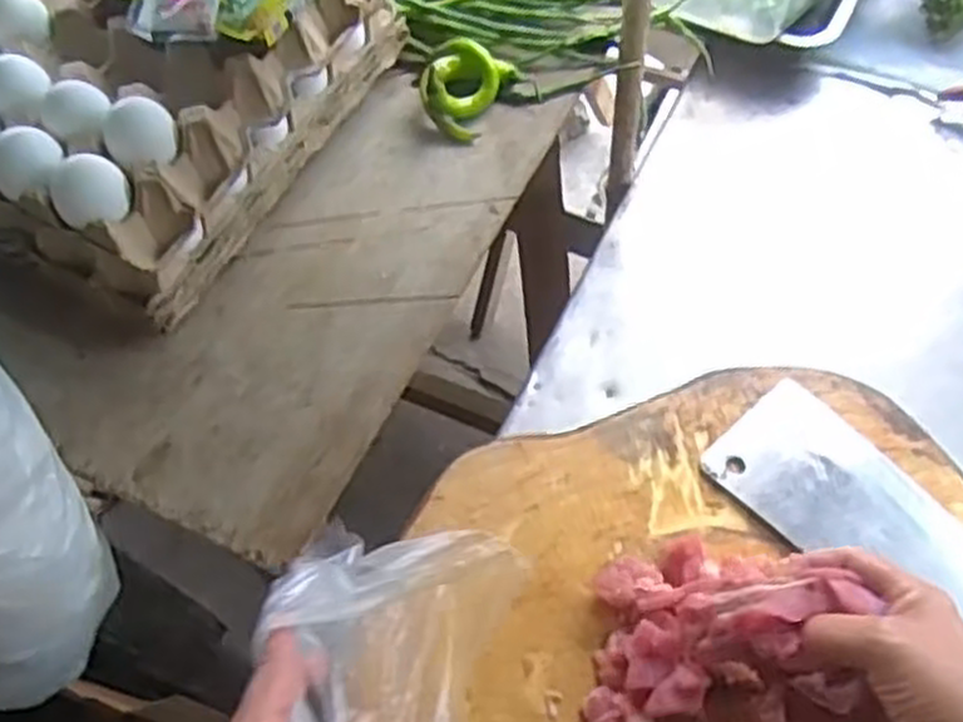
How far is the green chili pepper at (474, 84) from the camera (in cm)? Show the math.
Endpoints: (488, 50), (435, 126)
Actual span ≈ 6.8 cm
Apparent span = sqrt((488 - 435)^2 + (126 - 50)^2) = 93 px
Focal length ≈ 920 px
Depth = focal length * actual span / apparent span = 920 * 6.8 / 93 = 67.3 cm
